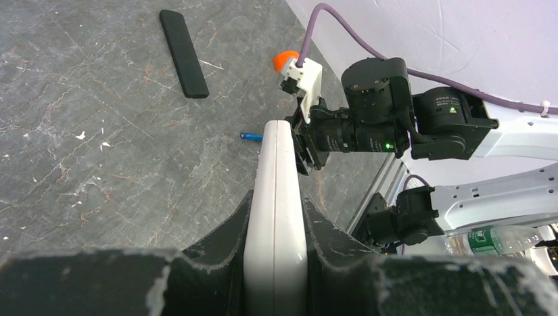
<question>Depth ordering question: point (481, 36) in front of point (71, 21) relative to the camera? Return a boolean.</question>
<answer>false</answer>
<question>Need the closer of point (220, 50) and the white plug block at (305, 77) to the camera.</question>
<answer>white plug block at (305, 77)</answer>
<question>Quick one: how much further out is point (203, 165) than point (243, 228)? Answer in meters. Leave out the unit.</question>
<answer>0.317</answer>
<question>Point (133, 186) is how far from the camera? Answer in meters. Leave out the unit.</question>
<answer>0.339</answer>
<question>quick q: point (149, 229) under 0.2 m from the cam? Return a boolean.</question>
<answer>false</answer>
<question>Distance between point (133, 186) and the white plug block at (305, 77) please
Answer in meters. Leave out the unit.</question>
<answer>0.240</answer>
